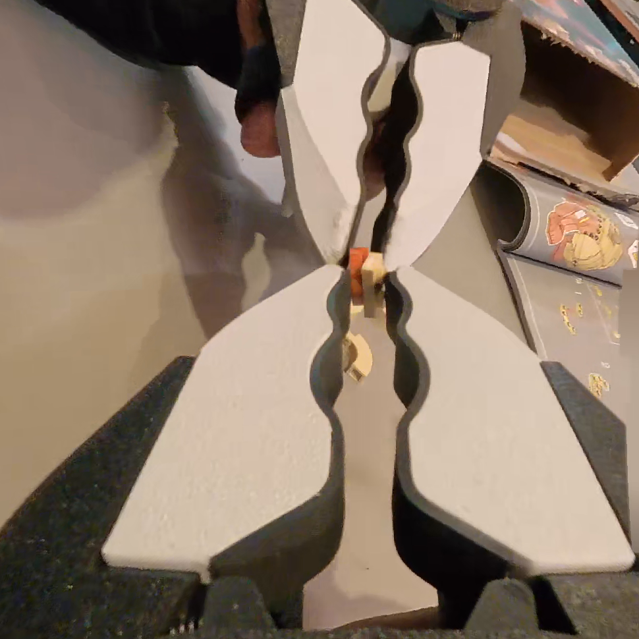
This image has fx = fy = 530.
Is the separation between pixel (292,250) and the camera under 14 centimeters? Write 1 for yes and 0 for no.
0
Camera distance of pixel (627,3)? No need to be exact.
Approx. 249 centimeters.
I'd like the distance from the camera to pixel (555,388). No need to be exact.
Approx. 9 centimeters.
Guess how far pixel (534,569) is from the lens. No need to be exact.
Approx. 6 centimeters.
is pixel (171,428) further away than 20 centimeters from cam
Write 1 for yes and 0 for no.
0
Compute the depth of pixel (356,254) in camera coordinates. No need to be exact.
Approx. 14 centimeters.
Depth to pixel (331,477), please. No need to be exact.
Approx. 7 centimeters.
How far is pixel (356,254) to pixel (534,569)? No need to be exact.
Approx. 9 centimeters.
